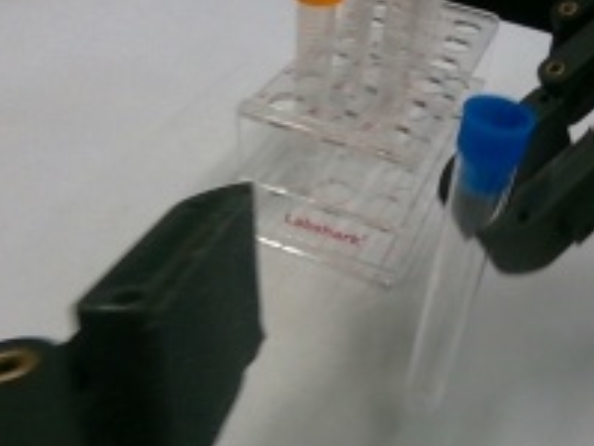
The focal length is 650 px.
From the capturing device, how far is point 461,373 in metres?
0.26

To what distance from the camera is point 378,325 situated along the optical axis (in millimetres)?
281

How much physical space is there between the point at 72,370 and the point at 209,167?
0.956ft

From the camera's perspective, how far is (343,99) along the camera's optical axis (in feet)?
0.94

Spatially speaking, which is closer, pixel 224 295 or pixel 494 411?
pixel 224 295

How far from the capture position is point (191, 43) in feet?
1.51

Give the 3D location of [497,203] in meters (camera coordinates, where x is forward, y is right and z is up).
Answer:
(0.148, 0.047, 0.005)

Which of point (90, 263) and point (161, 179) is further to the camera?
point (161, 179)

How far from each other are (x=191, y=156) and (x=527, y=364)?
209 millimetres

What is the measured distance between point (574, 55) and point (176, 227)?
0.417ft

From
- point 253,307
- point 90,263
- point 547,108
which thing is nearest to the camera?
point 253,307

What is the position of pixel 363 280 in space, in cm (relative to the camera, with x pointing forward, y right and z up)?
(30.1, 3.2, -2.7)

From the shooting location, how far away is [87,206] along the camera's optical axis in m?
0.34

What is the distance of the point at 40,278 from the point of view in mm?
301

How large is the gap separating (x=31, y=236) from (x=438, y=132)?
0.19 metres

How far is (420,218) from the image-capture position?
33.1 centimetres

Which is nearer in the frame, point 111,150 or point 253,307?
point 253,307

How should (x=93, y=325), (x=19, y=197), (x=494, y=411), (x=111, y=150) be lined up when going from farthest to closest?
(x=111, y=150)
(x=19, y=197)
(x=494, y=411)
(x=93, y=325)

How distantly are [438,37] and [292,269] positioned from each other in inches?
5.76

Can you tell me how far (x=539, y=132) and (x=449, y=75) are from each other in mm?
153

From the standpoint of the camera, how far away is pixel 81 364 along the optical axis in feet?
0.25

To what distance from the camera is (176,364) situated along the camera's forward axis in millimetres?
76

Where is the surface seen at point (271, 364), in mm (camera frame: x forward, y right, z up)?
(267, -9, -57)
